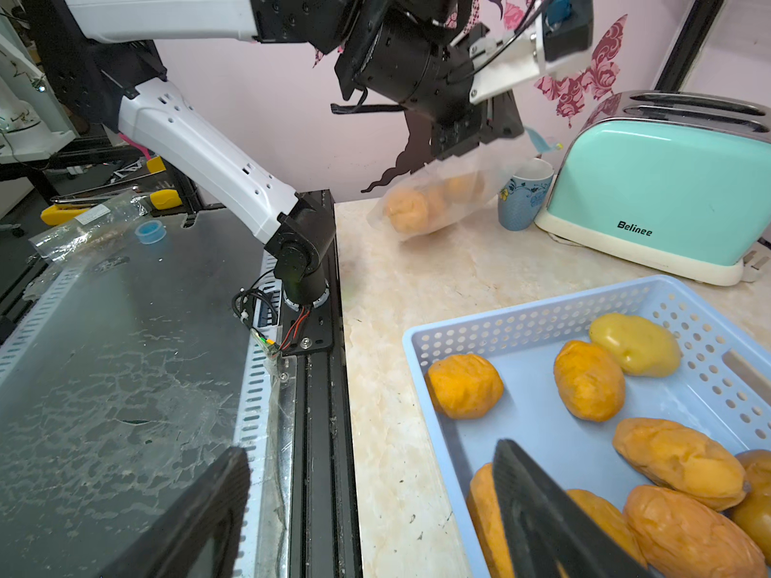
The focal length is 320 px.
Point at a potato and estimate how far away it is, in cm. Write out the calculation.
Position in the image: (676, 456)
Edges: (669, 487), (694, 430)
Size in pixels = √((694 - 669)² + (487 - 430)²) = 62 px
Physical size ≈ 5.1 cm
Depth = focal length × physical size / size in pixels = 320 × 5.1 / 62 = 26.3 cm
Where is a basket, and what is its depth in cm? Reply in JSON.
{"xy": [734, 394], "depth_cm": 33.0}
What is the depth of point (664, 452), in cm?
28.3
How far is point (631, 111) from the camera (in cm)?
45.9
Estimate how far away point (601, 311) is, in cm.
40.0
